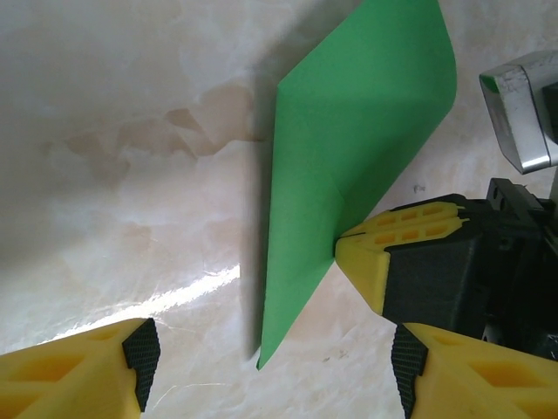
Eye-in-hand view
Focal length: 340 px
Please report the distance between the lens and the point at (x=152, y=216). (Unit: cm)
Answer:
13.5 cm
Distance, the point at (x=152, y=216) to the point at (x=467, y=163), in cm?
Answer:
25.9 cm
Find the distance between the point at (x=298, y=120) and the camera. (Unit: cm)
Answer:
15.8 cm
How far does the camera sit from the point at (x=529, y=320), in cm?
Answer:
13.4 cm
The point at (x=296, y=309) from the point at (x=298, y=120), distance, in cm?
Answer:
9.9 cm
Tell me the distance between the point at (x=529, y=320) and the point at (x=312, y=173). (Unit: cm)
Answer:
10.8 cm
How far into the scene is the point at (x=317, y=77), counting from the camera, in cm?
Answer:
15.9 cm
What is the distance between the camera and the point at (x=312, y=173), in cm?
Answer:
16.8 cm
